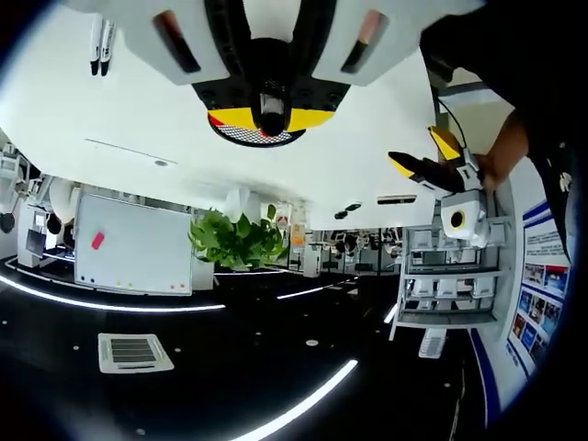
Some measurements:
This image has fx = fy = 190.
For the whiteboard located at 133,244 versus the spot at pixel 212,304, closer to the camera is the whiteboard located at 133,244.
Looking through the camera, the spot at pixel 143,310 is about 9.3 ft away.
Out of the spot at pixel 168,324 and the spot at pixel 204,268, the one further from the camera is the spot at pixel 204,268.
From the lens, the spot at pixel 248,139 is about 0.6 ft away.
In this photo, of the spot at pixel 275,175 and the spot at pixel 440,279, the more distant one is the spot at pixel 440,279.
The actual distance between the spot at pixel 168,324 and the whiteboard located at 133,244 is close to 8.7 ft.
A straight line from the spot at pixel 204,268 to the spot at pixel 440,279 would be 17.2 ft long.
